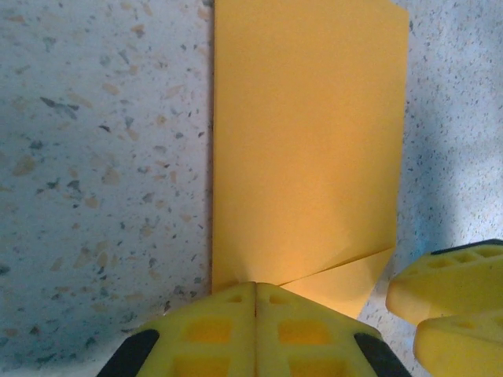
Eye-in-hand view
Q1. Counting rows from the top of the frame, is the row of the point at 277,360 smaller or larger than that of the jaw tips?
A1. larger

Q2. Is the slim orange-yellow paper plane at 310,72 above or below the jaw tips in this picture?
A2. above

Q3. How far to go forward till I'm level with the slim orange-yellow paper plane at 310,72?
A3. 4.3 cm

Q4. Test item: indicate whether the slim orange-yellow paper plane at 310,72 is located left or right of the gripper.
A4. right

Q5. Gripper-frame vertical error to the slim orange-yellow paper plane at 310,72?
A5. up 6.1 cm

